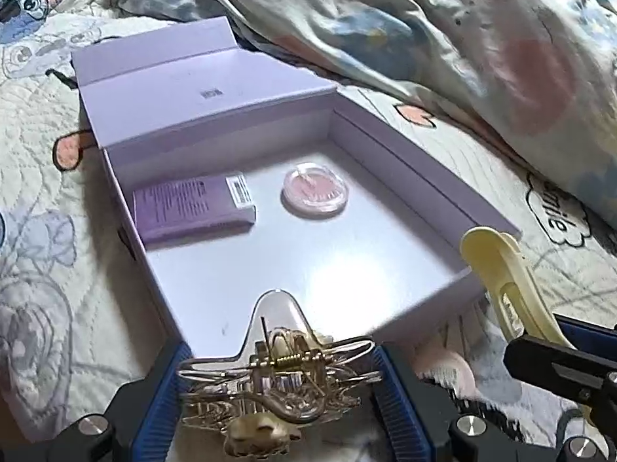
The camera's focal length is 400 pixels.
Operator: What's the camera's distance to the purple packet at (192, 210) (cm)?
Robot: 29.6 centimetres
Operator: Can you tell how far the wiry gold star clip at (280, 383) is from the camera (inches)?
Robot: 4.1 inches
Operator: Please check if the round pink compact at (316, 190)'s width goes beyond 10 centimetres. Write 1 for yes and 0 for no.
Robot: 0
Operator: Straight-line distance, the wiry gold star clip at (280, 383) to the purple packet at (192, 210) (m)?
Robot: 0.213 metres
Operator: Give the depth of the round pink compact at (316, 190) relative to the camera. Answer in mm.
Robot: 328 millimetres
